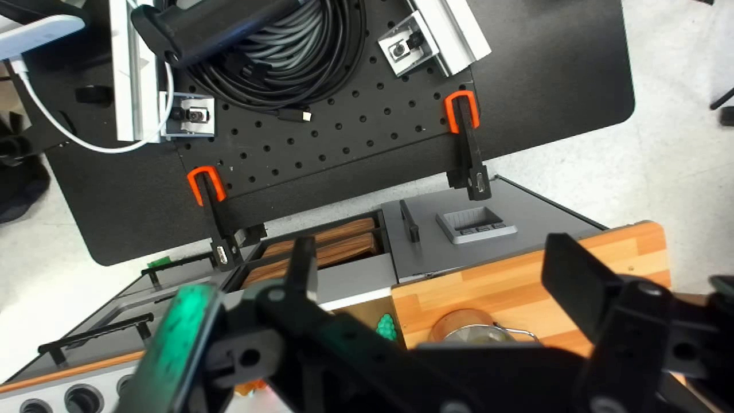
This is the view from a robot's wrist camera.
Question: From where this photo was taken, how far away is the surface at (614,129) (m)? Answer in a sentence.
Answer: Looking through the camera, the surface at (614,129) is about 1.126 metres away.

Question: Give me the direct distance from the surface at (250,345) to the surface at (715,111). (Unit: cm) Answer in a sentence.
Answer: The 3D distance between the surface at (250,345) and the surface at (715,111) comes to 141.2 centimetres.

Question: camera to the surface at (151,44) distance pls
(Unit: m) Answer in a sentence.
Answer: The surface at (151,44) is at a depth of 0.368 metres.

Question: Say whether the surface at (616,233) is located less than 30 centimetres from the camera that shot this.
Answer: no

